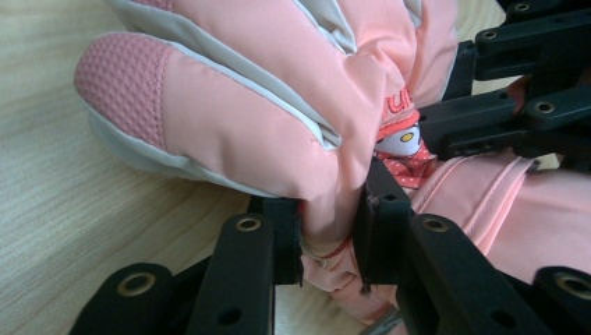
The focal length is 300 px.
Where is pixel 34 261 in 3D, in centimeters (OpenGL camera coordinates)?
(-7.8, -2.8, -9.0)

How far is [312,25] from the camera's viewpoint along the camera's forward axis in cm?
7.2

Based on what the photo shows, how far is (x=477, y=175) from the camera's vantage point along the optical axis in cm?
10.2

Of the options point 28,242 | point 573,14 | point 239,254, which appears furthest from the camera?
point 573,14

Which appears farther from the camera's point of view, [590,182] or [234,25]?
[590,182]

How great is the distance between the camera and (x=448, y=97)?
13.2 cm

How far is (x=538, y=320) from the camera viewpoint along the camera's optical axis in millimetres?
42

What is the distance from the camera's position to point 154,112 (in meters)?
0.067

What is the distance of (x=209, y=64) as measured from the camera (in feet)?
0.223

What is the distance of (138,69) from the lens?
6.5cm

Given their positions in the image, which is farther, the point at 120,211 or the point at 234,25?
the point at 120,211

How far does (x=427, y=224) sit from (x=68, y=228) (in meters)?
0.107

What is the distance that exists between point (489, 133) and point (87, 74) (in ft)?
0.364

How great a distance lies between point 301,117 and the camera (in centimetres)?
7.5

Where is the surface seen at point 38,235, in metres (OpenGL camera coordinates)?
(-0.079, -0.021, -0.093)

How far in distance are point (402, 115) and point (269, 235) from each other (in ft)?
0.176

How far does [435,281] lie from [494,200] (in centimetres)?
5.6
